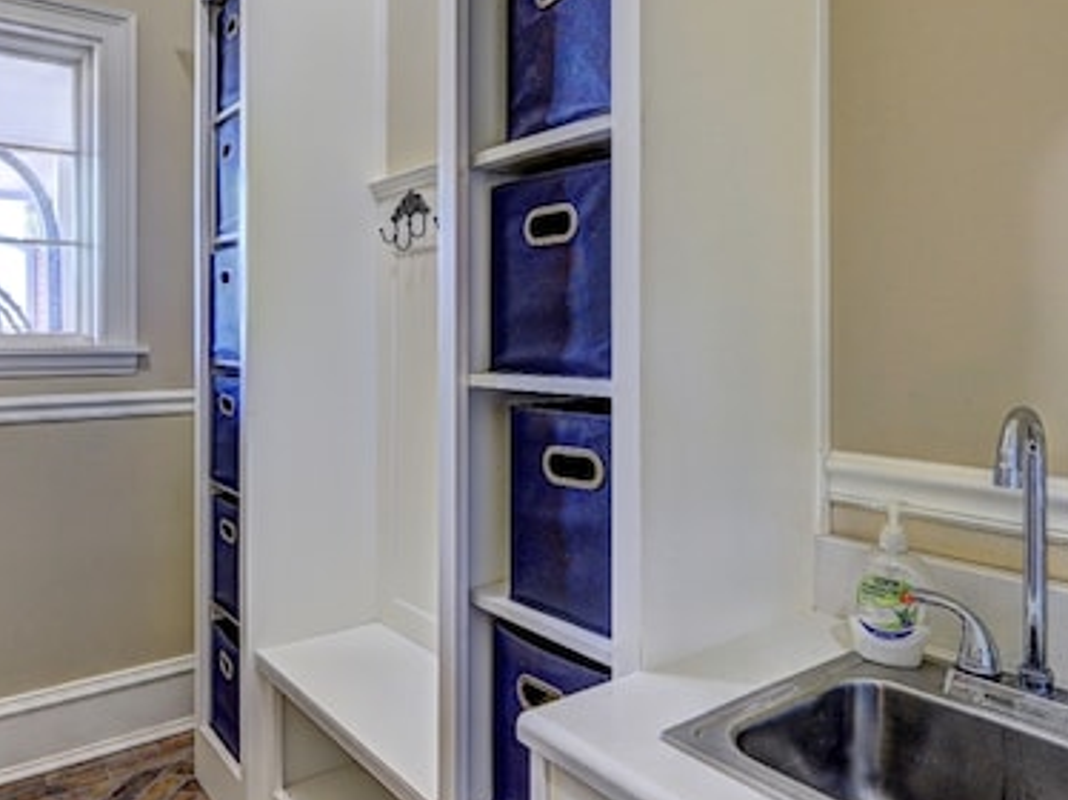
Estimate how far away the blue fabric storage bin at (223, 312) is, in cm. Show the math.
Opposite edges: (225, 245), (225, 365)
True span ≈ 33.0 cm
Apparent span = 365 − 245 = 120 px
Focal length ≈ 820 px
Depth = focal length × true span ÷ apparent span = 820 × 33.0 ÷ 120 = 225.5 cm
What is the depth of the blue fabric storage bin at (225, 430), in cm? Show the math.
Opposite edges: (225, 370), (223, 484)
True span ≈ 31.6 cm
Apparent span = √((225 − 223)² + (484 − 370)²) = 114 px
Depth = focal length × true span ÷ apparent span = 820 × 31.6 ÷ 114 = 227.3 cm
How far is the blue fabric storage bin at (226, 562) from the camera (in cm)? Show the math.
Opposite edges: (225, 493), (224, 610)
True span ≈ 32.5 cm
Apparent span = √((225 − 224)² + (610 − 493)²) = 117 px
Depth = focal length × true span ÷ apparent span = 820 × 32.5 ÷ 117 = 227.8 cm
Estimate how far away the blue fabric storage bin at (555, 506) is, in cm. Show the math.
Opposite edges: (560, 404), (560, 619)
True span ≈ 31.9 cm
Apparent span = 619 − 404 = 215 px
Depth = focal length × true span ÷ apparent span = 820 × 31.9 ÷ 215 = 121.7 cm
